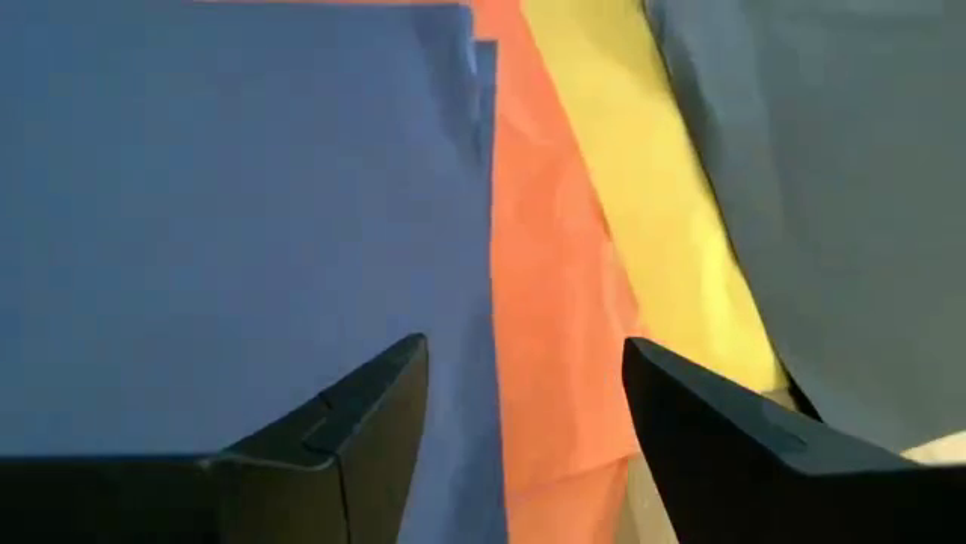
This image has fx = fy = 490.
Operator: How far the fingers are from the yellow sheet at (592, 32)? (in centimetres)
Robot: approx. 18 cm
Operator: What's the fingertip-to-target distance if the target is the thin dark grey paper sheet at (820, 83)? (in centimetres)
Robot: approx. 23 cm
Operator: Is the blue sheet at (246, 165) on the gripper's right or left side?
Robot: left
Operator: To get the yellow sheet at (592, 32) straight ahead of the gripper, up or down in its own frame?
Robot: up
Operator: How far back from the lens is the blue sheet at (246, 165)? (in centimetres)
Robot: approx. 18 cm
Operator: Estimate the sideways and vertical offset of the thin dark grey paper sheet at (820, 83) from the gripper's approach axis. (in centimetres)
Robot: right 16 cm, then up 6 cm
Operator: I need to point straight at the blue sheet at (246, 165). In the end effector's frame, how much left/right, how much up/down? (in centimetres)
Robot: left 10 cm, then up 3 cm
